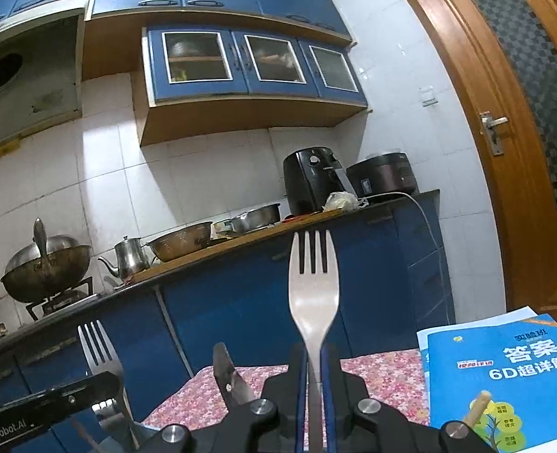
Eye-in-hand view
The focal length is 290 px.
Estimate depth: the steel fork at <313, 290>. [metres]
roughly 0.141 metres
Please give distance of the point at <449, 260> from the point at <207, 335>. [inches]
roughly 47.2 inches
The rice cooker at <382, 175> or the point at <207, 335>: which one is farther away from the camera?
the rice cooker at <382, 175>
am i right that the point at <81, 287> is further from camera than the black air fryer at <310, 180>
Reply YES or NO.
NO
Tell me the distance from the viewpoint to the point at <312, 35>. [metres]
roughly 1.260 metres
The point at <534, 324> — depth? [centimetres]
roughly 25.2 centimetres
